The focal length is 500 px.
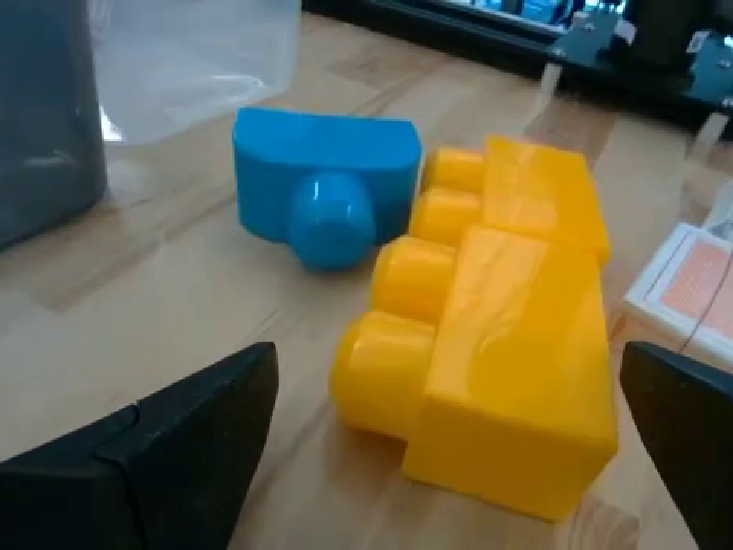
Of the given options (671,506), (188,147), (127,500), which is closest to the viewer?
(127,500)

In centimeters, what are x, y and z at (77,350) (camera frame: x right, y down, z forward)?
(-7.3, 1.9, 13.2)

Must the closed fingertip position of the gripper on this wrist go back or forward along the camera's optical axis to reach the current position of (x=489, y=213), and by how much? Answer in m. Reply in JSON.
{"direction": "forward", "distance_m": 0.033}

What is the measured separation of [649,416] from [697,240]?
105mm

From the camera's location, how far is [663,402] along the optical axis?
0.087 meters

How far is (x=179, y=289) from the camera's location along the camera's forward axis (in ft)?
0.500

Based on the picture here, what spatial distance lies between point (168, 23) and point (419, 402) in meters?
0.335

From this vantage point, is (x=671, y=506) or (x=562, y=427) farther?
(x=671, y=506)

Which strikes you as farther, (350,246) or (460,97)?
(460,97)

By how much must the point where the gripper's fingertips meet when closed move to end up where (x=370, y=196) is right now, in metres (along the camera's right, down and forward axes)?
(-0.019, -0.046, 0.053)

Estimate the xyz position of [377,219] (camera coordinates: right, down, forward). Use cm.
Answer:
(0.4, -1.9, 16.8)

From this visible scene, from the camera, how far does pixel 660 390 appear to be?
0.088 metres

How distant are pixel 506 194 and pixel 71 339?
12.7 centimetres

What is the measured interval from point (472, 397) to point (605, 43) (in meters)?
0.345

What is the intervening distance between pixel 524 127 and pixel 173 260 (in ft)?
0.674

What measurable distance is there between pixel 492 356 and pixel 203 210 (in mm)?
127

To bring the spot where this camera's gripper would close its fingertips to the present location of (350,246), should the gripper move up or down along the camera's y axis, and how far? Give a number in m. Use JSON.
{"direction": "up", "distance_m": 0.029}

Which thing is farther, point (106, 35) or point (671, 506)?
point (106, 35)

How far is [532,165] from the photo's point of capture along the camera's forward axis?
0.167 meters

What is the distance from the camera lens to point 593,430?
0.089m

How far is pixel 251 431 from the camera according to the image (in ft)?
0.305

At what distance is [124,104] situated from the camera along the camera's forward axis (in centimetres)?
24.2

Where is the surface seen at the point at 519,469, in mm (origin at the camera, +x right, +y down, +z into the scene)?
(31, 40, 97)

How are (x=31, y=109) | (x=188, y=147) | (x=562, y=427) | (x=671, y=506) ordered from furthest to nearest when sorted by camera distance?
1. (x=188, y=147)
2. (x=31, y=109)
3. (x=671, y=506)
4. (x=562, y=427)

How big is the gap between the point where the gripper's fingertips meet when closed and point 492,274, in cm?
2.5

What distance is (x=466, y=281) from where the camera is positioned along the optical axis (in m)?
0.115

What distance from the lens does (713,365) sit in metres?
0.127
